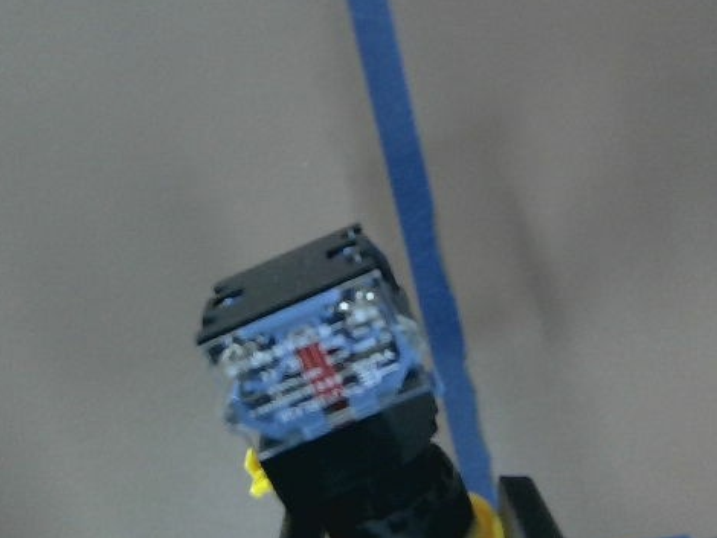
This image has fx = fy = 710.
The surface at [180, 142] lies at roughly 7.5 inches from the camera.
The segment joining the surface at [131, 378] and the surface at [551, 317] has a length of 4.8 inches.
From the surface at [90, 76] to the surface at [87, 465] it is 4.6 inches.
In the real scene, the surface at [635, 294] and the surface at [180, 142] are separated by 5.0 inches, point to point.
Comparing how far the surface at [635, 294] and the surface at [87, 465] are from the camera, the nearer is the surface at [635, 294].
